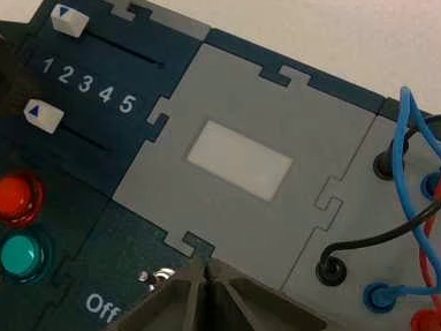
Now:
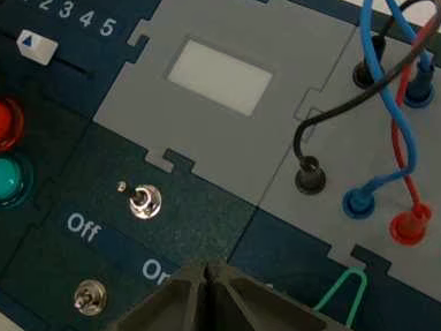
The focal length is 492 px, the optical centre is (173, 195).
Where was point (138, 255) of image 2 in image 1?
out of view
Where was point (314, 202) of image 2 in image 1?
[335, 293]
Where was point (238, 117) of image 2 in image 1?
[259, 202]
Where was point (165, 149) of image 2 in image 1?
[184, 232]
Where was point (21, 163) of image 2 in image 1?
[39, 239]
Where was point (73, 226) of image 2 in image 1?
[91, 307]
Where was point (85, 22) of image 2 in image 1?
[105, 98]
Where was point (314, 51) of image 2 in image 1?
[334, 138]
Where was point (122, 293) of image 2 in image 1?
out of view
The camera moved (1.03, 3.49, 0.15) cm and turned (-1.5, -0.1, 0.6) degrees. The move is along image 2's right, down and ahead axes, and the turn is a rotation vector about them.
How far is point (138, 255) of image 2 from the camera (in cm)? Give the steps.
Match in image 1: out of view, so can't triangulate
Estimated depth: about 23.7 cm
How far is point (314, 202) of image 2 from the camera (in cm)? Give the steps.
Match in image 1: (335, 293)
Lens distortion: small
Corrected for the turn = (335, 293) rotated by (1.5, 0.1, -0.6) degrees = (336, 278)
Parallax in y = 278 - 202 = 76 px
Pixels from centre = 278 - 195 = 83 px
Depth = (focal length * move down - pixels from centre * move ahead) / parallax = (492 * 3.49 - 83 * 0.15) / 76 = (1717.08 - 12.45) / 76 = 1704.63 / 76 = 22.4 cm
